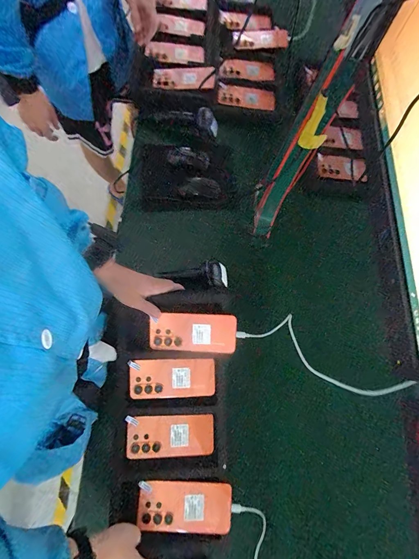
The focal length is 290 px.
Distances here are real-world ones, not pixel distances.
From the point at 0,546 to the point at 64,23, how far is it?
96.6 centimetres

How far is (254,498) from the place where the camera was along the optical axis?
540 millimetres

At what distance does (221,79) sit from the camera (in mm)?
847

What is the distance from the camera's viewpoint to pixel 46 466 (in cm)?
44.4

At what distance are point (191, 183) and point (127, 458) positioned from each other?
0.642 m

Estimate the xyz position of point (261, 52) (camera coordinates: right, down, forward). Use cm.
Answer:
(16.9, -73.4, 94.0)

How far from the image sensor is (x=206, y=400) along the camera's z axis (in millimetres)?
588

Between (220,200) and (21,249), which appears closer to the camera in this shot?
(21,249)

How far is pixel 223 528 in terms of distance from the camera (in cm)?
52.3

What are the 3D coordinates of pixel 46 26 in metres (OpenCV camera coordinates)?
(-0.368, -0.572, 0.657)

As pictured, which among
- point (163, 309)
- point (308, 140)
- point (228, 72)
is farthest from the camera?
point (228, 72)

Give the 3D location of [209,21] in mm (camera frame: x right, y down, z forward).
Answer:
(1, -803, 904)

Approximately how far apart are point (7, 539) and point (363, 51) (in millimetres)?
746

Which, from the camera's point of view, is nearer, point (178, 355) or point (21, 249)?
point (21, 249)

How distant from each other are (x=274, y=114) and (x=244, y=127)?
92 mm

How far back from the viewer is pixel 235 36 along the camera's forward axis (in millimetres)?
933

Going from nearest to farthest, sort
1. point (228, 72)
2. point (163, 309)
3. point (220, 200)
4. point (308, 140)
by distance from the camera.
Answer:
point (308, 140)
point (163, 309)
point (220, 200)
point (228, 72)

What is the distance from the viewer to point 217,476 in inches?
21.92

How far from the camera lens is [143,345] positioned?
1.894ft

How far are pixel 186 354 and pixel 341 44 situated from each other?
547 millimetres

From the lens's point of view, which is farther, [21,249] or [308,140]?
[308,140]

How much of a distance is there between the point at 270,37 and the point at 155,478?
122.5 centimetres

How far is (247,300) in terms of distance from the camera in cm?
65.0
